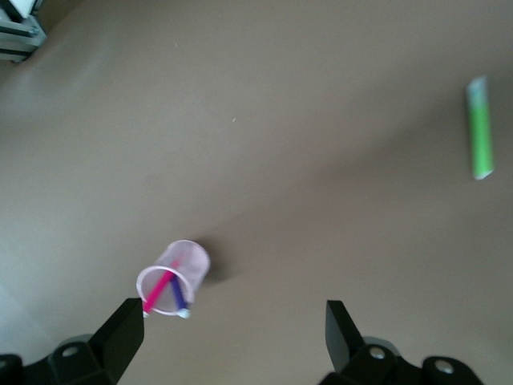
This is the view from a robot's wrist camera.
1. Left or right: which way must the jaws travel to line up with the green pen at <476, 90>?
Right
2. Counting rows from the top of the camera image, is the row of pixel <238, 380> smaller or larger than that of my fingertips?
Larger
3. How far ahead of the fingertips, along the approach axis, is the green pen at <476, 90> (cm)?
About 25.7cm
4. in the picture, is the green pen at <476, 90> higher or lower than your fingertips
Higher
